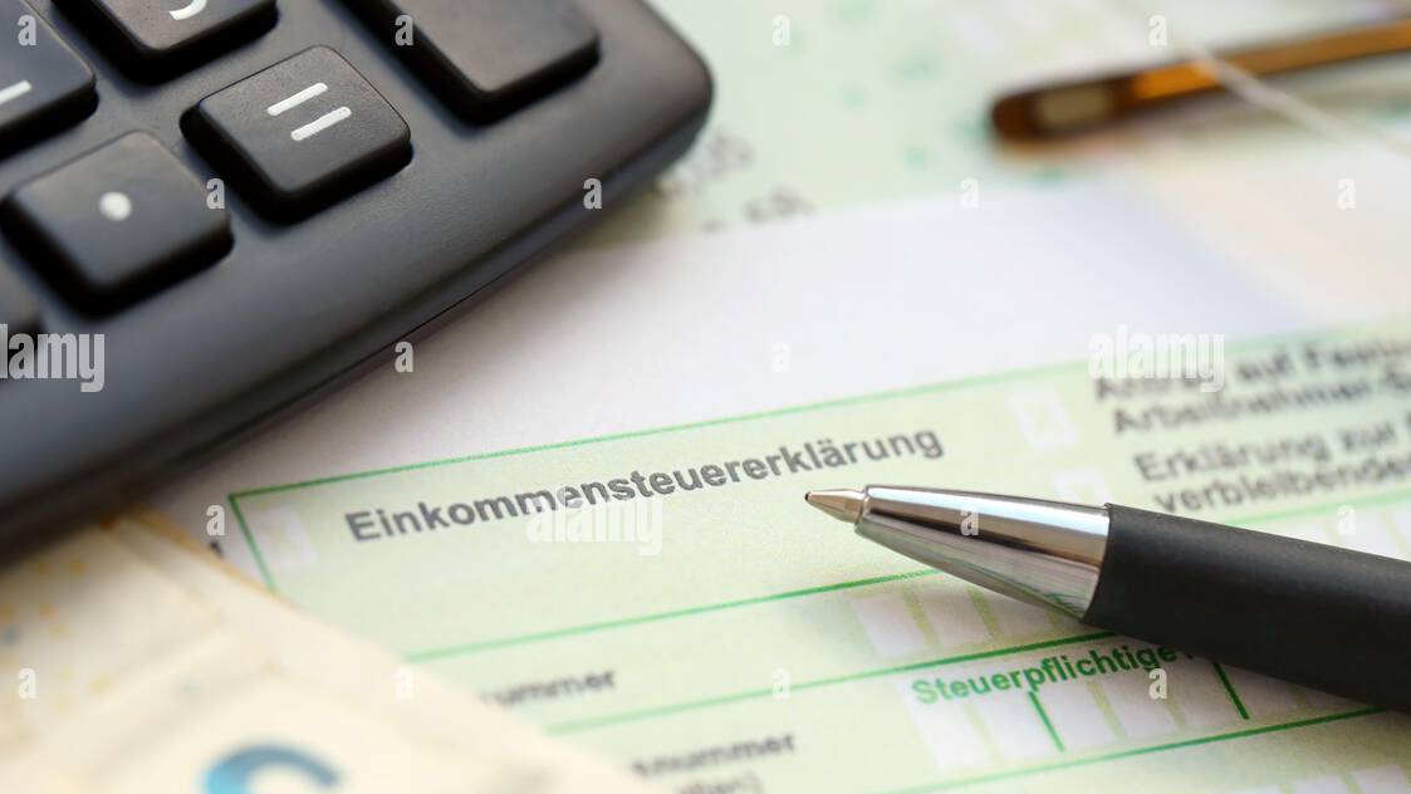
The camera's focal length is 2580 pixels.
Depth of the spot at pixel (1169,754) from the viewer in mm?
about 204 millimeters
quick q: the calculator key @ (118,222) under 90 millimeters from the cam?
no
Please tell me the depth of the equals key @ (300,133) as seen from the camera. [mm]
about 203 millimeters
So how far away from us is the spot at pixel (255,10) in this picture in mm?
about 207 millimeters
Is the spot at pixel (125,14) less than 100 millimeters away from where the picture was taken?
no
Camera-to-spot at pixel (274,758) range in mm?
about 185 millimeters
